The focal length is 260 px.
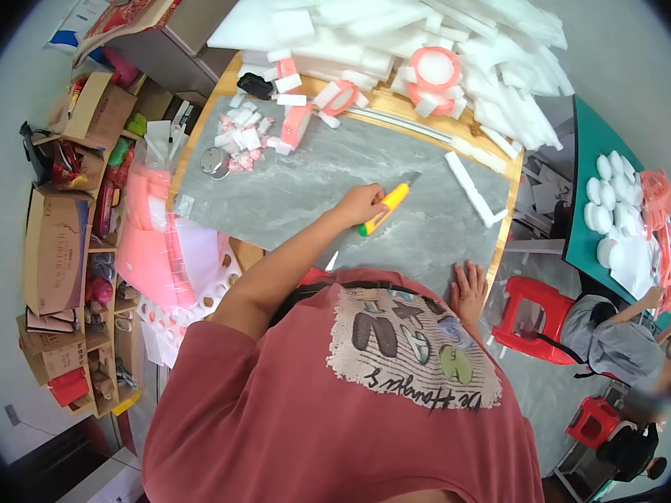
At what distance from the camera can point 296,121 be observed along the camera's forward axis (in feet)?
1.49

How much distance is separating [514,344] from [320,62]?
141.5 cm

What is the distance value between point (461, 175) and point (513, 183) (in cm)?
16.5

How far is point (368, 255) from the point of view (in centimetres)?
54.7

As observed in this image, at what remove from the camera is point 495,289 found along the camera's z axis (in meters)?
1.25

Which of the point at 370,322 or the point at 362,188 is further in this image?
the point at 362,188

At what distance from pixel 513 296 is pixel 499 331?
206mm

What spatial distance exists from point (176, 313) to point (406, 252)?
1.10 metres

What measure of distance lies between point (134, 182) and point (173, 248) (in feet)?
1.11

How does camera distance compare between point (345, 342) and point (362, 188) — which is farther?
point (362, 188)

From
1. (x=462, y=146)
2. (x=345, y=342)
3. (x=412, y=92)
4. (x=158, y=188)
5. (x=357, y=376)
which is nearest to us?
(x=357, y=376)

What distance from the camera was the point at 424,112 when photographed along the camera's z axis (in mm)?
448

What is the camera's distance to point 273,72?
502 mm

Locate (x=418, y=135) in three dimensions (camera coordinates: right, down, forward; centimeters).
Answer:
(18.9, -26.9, 52.9)

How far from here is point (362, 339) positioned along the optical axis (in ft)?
0.63

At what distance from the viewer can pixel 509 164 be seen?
50.9 cm

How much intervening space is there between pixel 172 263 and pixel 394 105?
1.00 m

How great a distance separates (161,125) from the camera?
897mm

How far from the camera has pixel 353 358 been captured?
0.583ft

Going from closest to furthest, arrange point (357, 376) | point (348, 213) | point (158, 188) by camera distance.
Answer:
point (357, 376)
point (348, 213)
point (158, 188)

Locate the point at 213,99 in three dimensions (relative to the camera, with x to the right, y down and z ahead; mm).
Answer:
(-348, -430, 576)

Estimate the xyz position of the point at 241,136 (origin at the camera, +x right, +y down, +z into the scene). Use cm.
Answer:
(-22.1, -26.9, 53.0)

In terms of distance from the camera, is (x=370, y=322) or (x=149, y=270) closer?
(x=370, y=322)
